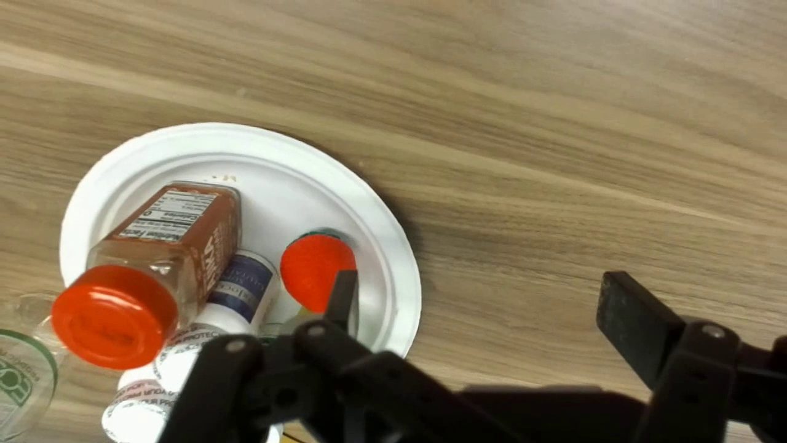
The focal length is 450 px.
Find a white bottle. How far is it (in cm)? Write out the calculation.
Location: (236, 309)
Edge pixels: (171, 390), (269, 263)
Apparent span = √((269 - 171)² + (390 - 263)²) = 160 px
Physical span ≈ 8.8 cm
Distance from the camera = focal length × physical span / apparent span = 450 × 8.8 / 160 = 24.8 cm
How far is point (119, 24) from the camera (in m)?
0.228
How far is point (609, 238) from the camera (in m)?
0.278
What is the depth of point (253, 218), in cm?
27.7
